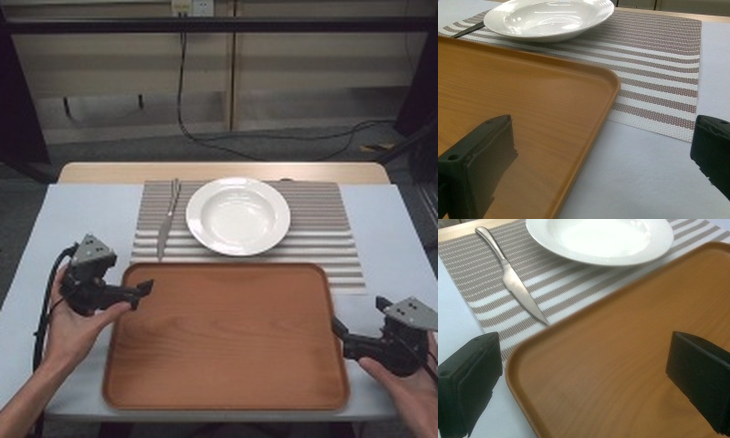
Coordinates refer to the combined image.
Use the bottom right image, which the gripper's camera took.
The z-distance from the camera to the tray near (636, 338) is 211 millimetres.
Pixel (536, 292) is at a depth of 238 millimetres.
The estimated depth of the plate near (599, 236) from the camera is 317 millimetres.
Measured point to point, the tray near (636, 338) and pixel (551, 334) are 87 millimetres apart.
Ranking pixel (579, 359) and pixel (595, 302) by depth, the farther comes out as pixel (595, 302).
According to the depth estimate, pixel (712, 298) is 264 millimetres from the camera.
